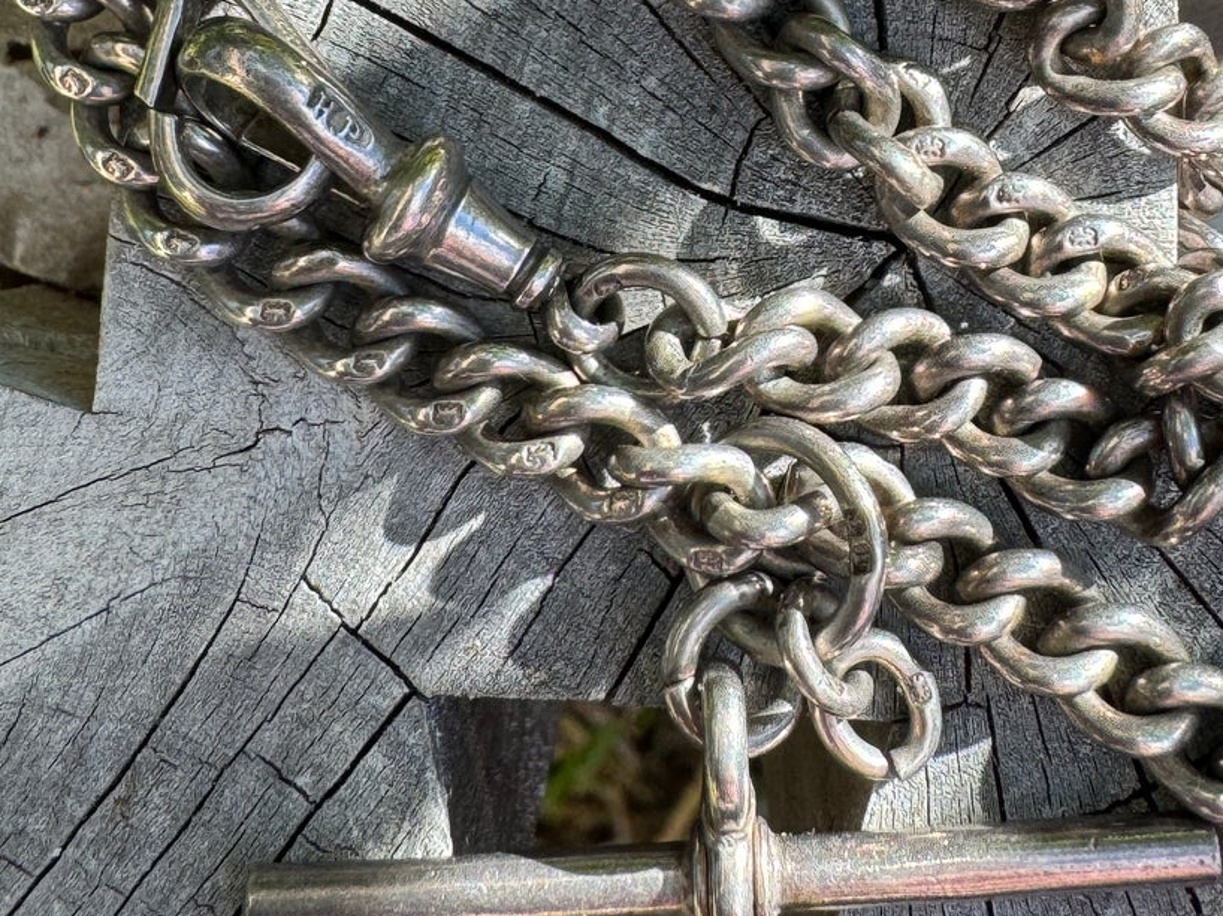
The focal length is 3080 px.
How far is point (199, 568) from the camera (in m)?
0.17
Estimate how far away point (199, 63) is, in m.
0.16
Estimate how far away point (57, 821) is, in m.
0.17
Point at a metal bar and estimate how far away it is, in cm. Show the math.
Pixel: (675, 877)
Edges: (242, 912), (1211, 852)
Size in the image = sqrt((1211 - 242)^2 + (912 - 852)^2) = 971 px
Physical size: about 5.2 cm
Depth = focal length * physical size / size in the image = 3080 * 5.2 / 971 = 16.5 cm
